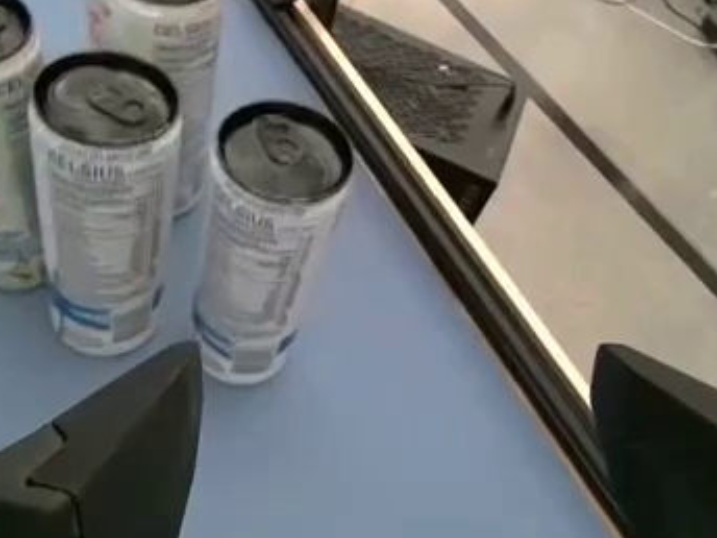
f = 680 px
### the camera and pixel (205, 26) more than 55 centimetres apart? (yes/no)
no

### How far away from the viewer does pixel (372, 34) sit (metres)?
1.044 metres

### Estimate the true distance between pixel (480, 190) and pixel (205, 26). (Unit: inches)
26.5 inches

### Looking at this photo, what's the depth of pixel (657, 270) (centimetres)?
175.0 centimetres

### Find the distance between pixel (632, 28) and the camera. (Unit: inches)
97.4 inches

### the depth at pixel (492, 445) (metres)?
0.385 metres

